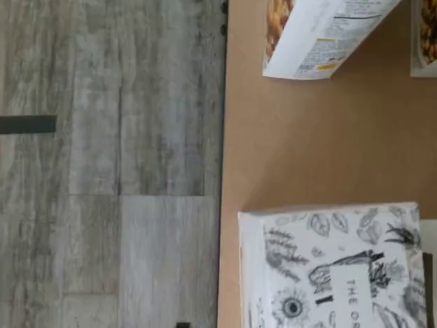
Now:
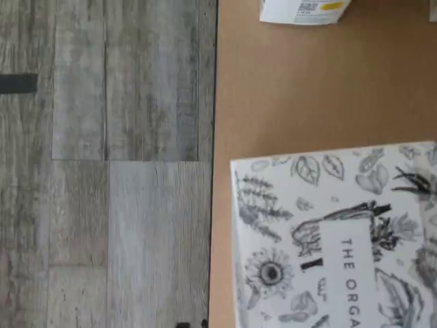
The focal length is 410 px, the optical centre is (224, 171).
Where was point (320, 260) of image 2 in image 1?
[331, 296]
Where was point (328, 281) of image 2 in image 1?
[336, 313]
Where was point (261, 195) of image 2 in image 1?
[284, 245]
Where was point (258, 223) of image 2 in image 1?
[282, 267]
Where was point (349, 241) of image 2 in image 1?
[353, 282]
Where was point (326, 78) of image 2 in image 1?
[321, 126]
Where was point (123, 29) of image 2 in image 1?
[137, 75]
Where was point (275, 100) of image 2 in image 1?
[276, 144]
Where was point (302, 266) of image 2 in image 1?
[317, 302]
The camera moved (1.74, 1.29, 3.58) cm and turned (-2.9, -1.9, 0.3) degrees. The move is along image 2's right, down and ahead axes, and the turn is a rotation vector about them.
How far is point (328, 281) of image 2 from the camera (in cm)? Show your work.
In image 1: (336, 313)
Lens distortion: small
With the camera's turn undone = (336, 313) rotated by (2.9, 1.9, -0.3) degrees = (350, 291)
Disparity in x = 350 − 328 = 22 px
Pixels from centre = 350 − 224 = 126 px
Depth = (focal length × move right − pixels from centre × move ahead) / disparity = (410 × 1.74 − 126 × 3.58) / 22 = (713.4 − 451.08) / 22 = 262.32 / 22 = 11.9 cm
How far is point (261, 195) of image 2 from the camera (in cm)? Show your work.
In image 1: (284, 245)
Lens distortion: small
With the camera's turn undone = (284, 245) rotated by (2.9, 1.9, -0.3) degrees = (298, 224)
Disparity in x = 298 − 261 = 37 px
Pixels from centre = 298 − 224 = 74 px
Depth = (focal length × move right − pixels from centre × move ahead) / disparity = (410 × 1.74 − 74 × 3.58) / 37 = (713.4 − 264.92) / 37 = 448.48 / 37 = 12.1 cm
